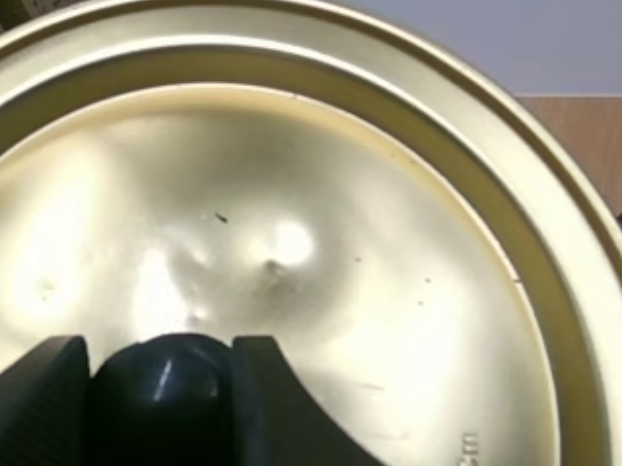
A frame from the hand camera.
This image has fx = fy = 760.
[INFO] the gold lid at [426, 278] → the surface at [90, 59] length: 7.7 centimetres
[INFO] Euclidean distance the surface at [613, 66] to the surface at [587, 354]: 49.0 centimetres
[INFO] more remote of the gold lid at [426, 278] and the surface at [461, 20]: the surface at [461, 20]
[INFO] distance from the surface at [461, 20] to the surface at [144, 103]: 47.5 centimetres
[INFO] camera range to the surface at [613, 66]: 56.7 centimetres
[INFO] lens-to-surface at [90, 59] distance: 14.4 centimetres
